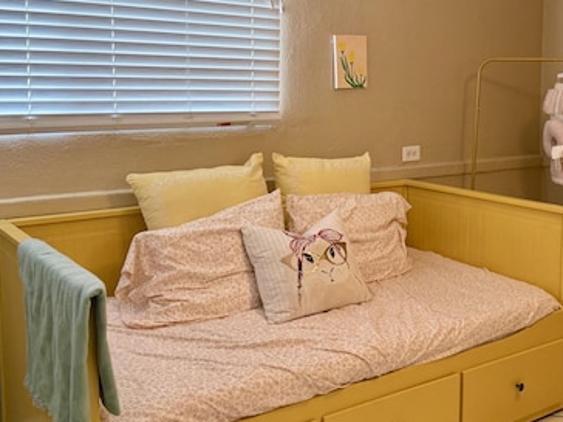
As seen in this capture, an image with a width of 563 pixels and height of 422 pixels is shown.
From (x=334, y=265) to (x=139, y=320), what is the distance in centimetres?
72

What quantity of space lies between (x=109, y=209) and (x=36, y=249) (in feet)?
2.31

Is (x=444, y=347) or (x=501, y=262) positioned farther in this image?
(x=501, y=262)

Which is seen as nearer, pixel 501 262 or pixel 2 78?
pixel 2 78

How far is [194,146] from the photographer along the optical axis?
2.93 metres

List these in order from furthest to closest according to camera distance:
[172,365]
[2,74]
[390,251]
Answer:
[390,251]
[2,74]
[172,365]

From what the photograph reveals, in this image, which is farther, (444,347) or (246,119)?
(246,119)

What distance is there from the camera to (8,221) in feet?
8.33

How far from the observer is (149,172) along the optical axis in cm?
284

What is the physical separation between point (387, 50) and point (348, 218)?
1073mm

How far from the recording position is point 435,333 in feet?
7.87

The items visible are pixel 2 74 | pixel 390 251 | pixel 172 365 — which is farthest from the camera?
pixel 390 251

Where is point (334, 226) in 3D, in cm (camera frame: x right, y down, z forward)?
(21, 6, 269)

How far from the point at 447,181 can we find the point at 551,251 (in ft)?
3.81

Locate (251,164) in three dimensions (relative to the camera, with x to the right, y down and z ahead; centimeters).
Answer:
(-13, -20, 294)

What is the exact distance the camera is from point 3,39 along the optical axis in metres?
2.47

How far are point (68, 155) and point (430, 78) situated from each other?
198 centimetres

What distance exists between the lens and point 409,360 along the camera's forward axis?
7.67 ft

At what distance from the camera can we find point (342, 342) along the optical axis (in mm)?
2254

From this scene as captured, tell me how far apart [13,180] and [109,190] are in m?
0.36

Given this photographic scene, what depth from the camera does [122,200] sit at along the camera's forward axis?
2.80 metres

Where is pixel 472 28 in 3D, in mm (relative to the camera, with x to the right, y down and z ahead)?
(1096, -1046, 3797)

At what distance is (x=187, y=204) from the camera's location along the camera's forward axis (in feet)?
8.86
